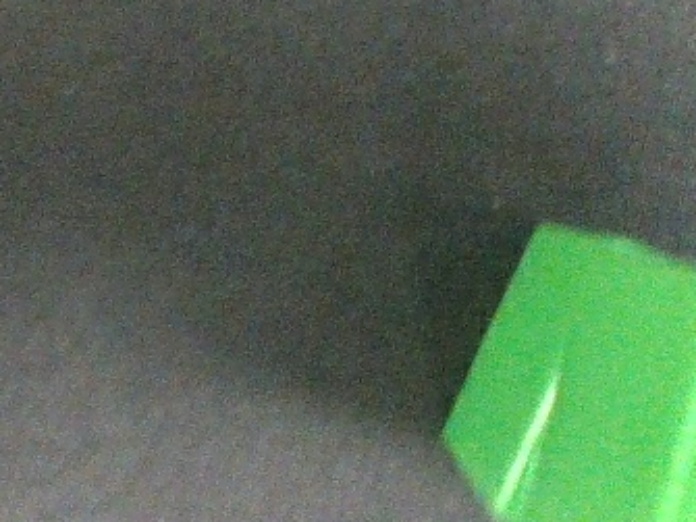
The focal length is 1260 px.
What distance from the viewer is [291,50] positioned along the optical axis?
0.16 metres

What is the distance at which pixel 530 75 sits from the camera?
0.537ft

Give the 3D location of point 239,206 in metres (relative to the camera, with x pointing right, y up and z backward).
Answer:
(-0.014, 0.007, -0.163)

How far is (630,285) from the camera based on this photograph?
11.3 cm

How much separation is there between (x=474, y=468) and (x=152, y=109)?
6.1 centimetres

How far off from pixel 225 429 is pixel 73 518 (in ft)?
0.07

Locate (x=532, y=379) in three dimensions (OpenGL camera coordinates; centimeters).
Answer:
(1.9, -1.2, -13.6)

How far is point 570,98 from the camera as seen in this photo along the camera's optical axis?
164 millimetres

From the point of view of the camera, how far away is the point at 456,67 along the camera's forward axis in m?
0.16

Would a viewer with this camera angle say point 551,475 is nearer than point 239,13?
Yes

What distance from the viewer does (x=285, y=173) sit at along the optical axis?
0.534ft

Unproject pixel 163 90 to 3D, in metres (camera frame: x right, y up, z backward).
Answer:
(-0.024, 0.022, -0.161)

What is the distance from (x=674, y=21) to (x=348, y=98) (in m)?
0.04

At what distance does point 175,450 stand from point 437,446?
0.03m

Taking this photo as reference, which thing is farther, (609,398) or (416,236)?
(416,236)

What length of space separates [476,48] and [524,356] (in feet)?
0.14

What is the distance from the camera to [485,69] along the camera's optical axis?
0.536 ft

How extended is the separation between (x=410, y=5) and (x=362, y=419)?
5.4 cm

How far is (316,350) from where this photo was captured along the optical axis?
6.48 inches

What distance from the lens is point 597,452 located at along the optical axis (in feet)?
0.36

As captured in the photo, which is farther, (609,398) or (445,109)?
(445,109)
